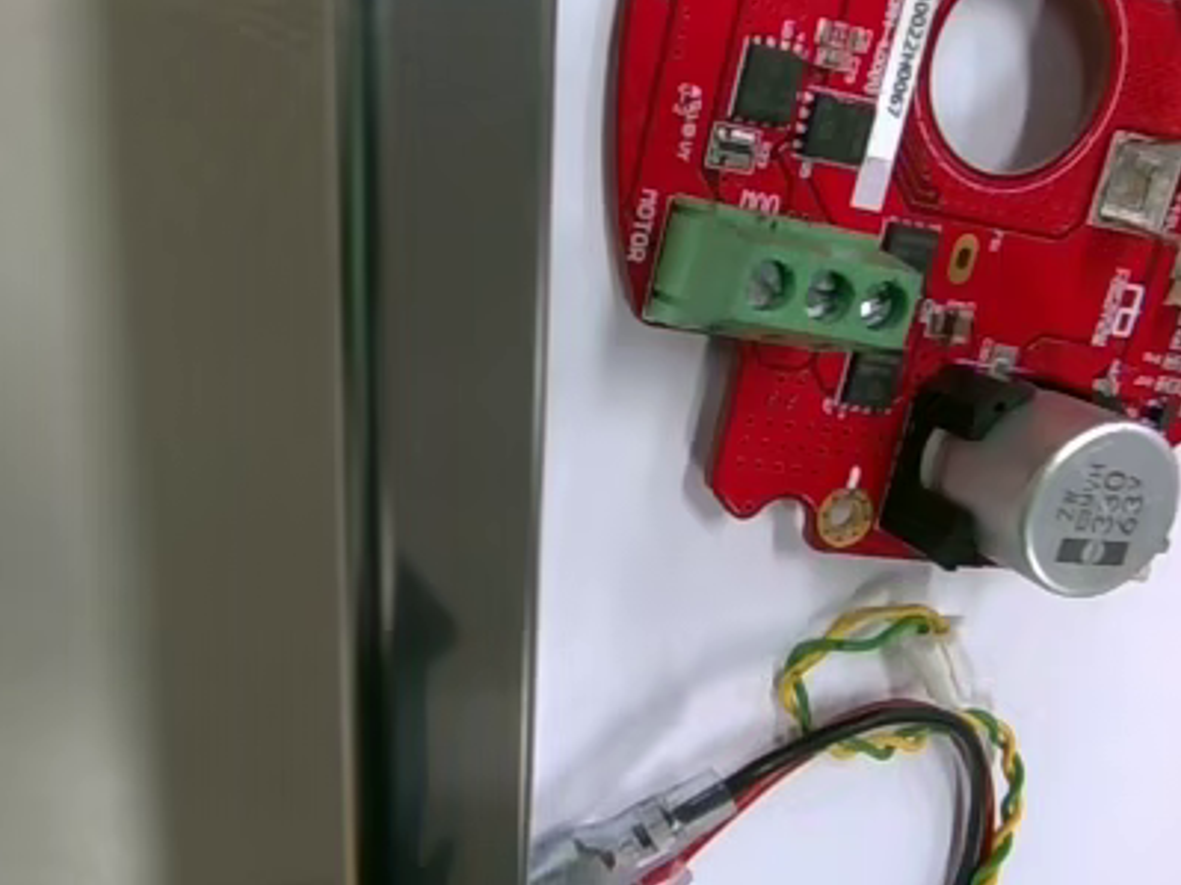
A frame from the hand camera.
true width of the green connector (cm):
1.2
